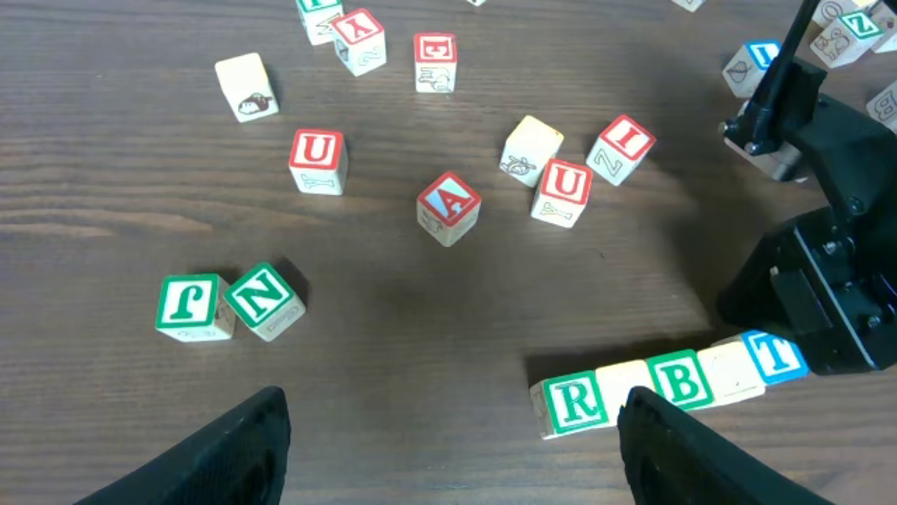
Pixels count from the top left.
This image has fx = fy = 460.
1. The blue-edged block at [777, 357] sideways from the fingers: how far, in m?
right: 0.183 meters
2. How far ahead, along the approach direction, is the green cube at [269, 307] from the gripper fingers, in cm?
13.6 centimeters
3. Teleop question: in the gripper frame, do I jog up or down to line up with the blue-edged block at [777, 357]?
down
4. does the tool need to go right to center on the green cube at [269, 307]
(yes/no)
no
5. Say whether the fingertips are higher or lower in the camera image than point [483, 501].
higher
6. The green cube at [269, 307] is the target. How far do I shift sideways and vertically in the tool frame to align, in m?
left: 0.097 meters / down: 0.062 meters
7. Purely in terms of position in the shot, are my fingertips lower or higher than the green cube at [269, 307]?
lower
